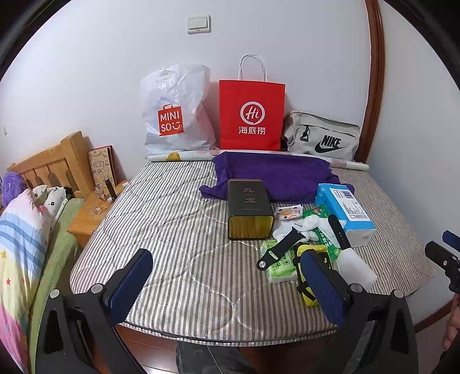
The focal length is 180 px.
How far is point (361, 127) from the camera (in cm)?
64.4
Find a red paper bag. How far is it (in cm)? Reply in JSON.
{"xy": [251, 115], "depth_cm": 56.0}
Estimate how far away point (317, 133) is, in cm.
56.3
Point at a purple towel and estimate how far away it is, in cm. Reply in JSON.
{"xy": [276, 175], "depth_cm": 50.5}
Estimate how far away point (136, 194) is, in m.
0.44
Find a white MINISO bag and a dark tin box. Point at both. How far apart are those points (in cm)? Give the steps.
White MINISO bag: at (175, 112), depth: about 49.9 cm
Dark tin box: at (249, 209), depth: about 30.0 cm
Gap in the image plane: about 35.6 cm
Depth gap = 49.9 - 30.0 = 19.9 cm
Straight-line distance = sqrt(gap in the image plane^2 + depth gap^2) = sqrt(35.6^2 + 19.9^2) = 40.8 cm
